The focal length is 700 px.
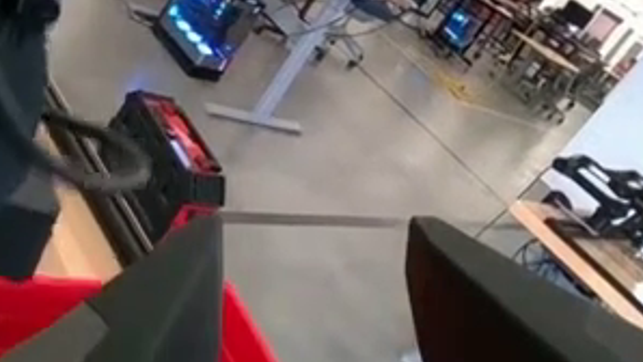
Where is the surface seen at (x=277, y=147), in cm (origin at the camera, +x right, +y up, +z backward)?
(-22.9, 17.4, -354.1)

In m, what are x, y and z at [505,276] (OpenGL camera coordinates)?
(0.022, -0.011, -0.087)

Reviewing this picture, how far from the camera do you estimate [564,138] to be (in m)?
5.599

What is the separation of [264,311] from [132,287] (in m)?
2.392

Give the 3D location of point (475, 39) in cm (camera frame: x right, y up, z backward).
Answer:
(126.3, 117.9, -587.8)

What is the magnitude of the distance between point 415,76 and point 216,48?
9.262 feet

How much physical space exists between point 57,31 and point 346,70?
2.799 metres

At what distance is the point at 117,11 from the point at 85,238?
10.949 feet

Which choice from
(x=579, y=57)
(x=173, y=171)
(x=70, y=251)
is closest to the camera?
(x=70, y=251)

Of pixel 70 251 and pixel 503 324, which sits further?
pixel 70 251

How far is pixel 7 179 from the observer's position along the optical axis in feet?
0.600

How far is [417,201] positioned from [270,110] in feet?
3.390

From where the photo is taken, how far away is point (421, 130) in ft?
17.233

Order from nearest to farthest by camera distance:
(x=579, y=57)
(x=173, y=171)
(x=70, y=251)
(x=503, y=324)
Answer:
(x=503, y=324) < (x=70, y=251) < (x=173, y=171) < (x=579, y=57)

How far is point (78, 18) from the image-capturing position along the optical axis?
327.5cm

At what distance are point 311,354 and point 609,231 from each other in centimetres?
123.3

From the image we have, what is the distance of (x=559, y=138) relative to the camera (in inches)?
221.04

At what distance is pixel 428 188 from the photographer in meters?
4.327

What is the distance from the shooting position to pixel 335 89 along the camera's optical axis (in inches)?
191.39

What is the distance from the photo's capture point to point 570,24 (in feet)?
17.385

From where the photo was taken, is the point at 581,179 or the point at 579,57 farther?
the point at 579,57

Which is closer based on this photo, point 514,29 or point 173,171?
point 173,171

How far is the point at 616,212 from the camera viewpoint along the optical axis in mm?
2776
